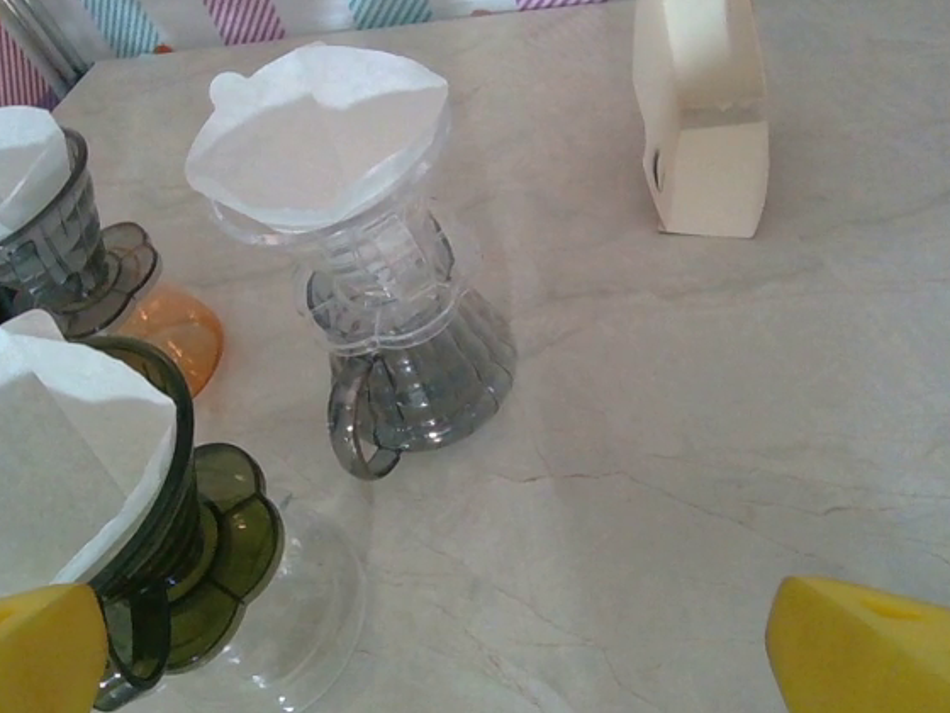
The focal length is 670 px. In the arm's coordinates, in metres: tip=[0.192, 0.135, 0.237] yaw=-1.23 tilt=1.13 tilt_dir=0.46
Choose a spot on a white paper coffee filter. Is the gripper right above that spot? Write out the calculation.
White paper coffee filter: pixel (31, 447)
Going straight down, the gripper lands: below the image
Offset right in the image ~ -0.164 m
Offset up in the image ~ 0.092 m
Image right, in the arm's axes = (cos(yaw), sin(yaw)) = (cos(-1.23), sin(-1.23)) = (0.334, -0.942)
Image up, in the arm's axes = (-sin(yaw), cos(yaw)) = (0.942, 0.334)
Move = offset right * image right + offset up * image up = -0.164 * (0.334, -0.942) + 0.092 * (0.942, 0.334) = (0.032, 0.185) m
New position = tip + move = (0.192, 0.135) + (0.032, 0.185) = (0.224, 0.320) m
Length of the move = sqrt(0.032**2 + 0.185**2) = 0.188 m
Lined up (within 0.02 m)? 0.188 >= 0.02, so no
